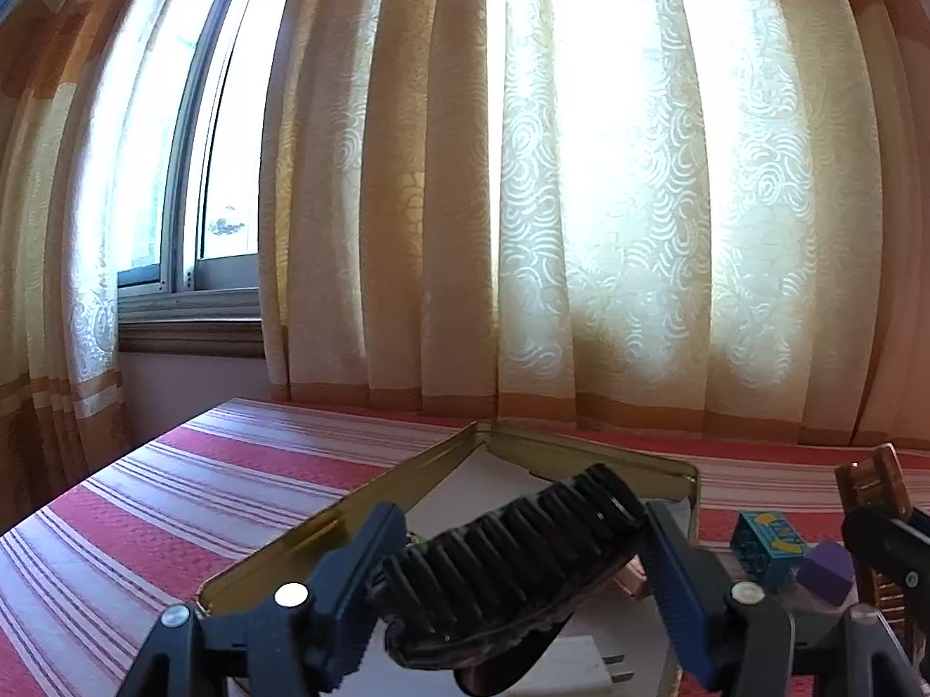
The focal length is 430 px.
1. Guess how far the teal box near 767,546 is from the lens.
Approx. 9.5 in
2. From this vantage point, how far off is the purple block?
Approx. 7.4 in
